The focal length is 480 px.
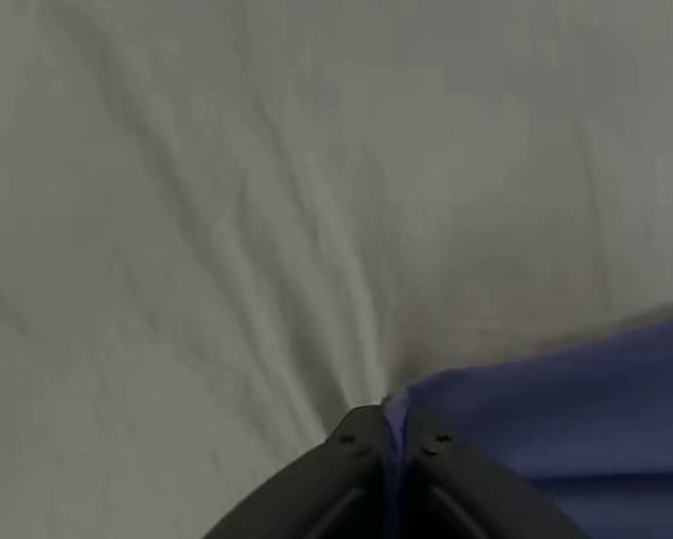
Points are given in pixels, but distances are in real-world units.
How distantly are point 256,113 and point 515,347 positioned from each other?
0.379 feet

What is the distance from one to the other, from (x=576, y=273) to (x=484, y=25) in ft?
0.34

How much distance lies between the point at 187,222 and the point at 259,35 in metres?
0.08

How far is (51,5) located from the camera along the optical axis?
20.3cm

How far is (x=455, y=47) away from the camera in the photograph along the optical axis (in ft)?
0.53

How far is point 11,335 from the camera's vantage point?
14.9 cm

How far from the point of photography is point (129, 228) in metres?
0.15

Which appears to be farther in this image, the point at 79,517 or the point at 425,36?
the point at 425,36

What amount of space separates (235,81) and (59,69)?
0.305ft

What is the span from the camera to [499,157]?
147mm

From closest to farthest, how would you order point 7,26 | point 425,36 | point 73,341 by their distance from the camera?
point 73,341, point 425,36, point 7,26

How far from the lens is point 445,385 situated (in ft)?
0.42

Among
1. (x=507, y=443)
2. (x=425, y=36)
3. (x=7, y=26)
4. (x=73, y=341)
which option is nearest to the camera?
(x=507, y=443)

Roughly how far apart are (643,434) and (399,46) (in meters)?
0.16

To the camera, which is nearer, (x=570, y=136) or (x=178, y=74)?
(x=570, y=136)

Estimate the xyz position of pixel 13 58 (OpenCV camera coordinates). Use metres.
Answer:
(-0.167, -0.098, 0.193)

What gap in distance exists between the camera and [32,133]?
0.573 ft

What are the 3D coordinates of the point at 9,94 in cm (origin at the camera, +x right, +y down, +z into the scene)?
(-15.7, -7.5, 18.5)

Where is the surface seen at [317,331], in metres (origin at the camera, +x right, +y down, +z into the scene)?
(-0.005, 0.018, 0.138)

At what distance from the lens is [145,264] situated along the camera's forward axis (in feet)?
0.49

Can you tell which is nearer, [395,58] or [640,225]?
[640,225]

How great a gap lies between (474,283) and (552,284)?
24 millimetres

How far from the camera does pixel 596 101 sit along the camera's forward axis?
0.15 meters
